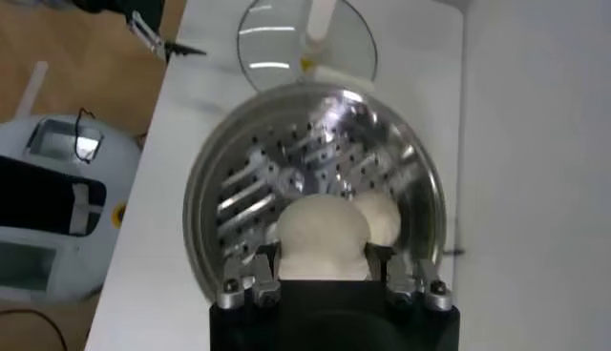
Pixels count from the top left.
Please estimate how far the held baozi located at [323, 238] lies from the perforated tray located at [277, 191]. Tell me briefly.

About 0.19 m, straight-line.

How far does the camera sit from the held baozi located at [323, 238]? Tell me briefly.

I'd estimate 0.23 m.

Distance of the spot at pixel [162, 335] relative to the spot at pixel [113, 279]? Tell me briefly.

About 0.12 m, straight-line.

